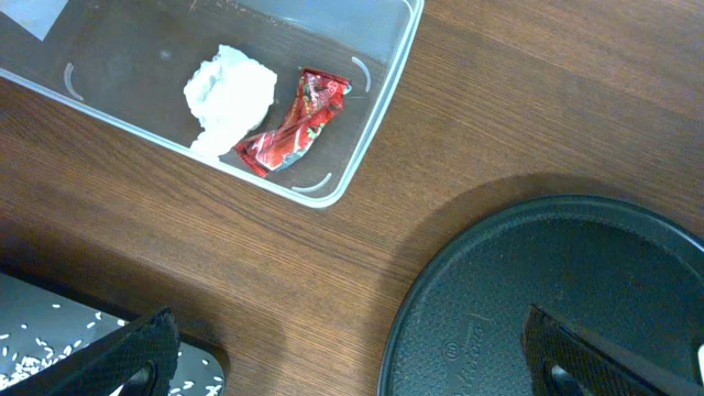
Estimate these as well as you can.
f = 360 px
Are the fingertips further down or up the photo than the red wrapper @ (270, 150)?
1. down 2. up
1.
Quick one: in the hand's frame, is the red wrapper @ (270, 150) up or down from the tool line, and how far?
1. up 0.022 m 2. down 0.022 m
2.
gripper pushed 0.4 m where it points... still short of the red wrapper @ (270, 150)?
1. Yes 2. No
2.
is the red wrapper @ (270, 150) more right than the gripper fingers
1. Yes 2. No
2.
